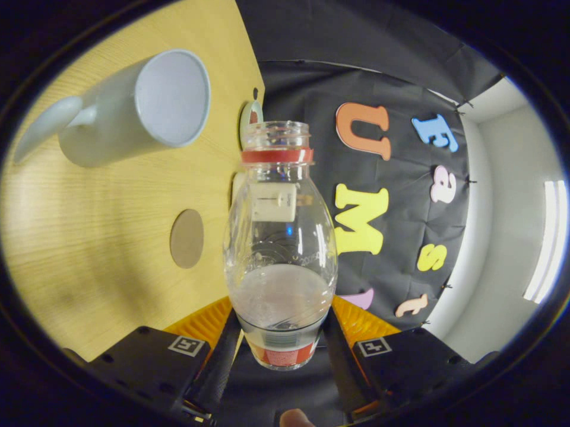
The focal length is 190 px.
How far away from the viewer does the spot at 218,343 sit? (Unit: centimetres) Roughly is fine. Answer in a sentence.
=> The spot at 218,343 appears at a camera distance of 7 centimeters.
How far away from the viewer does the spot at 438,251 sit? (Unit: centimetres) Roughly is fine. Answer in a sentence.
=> The spot at 438,251 appears at a camera distance of 92 centimeters.
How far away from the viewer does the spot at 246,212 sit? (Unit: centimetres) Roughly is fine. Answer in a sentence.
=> The spot at 246,212 appears at a camera distance of 9 centimeters.
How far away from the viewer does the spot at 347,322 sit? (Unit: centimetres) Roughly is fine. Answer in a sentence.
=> The spot at 347,322 appears at a camera distance of 9 centimeters.
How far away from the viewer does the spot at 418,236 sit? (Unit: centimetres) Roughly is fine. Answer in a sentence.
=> The spot at 418,236 appears at a camera distance of 89 centimeters.
